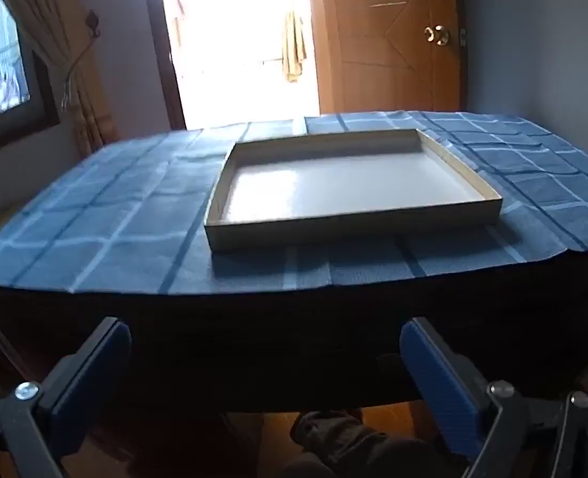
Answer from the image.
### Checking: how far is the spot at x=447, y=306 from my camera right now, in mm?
It's 272 mm away.

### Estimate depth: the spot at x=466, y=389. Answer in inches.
Roughly 2.8 in.

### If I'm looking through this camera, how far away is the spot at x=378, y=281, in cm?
I'd estimate 25.4 cm.

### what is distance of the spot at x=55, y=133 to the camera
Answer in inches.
The spot at x=55, y=133 sits about 46.3 in away.

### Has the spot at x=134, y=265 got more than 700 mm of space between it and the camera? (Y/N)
N

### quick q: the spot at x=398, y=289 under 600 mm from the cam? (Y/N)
Y

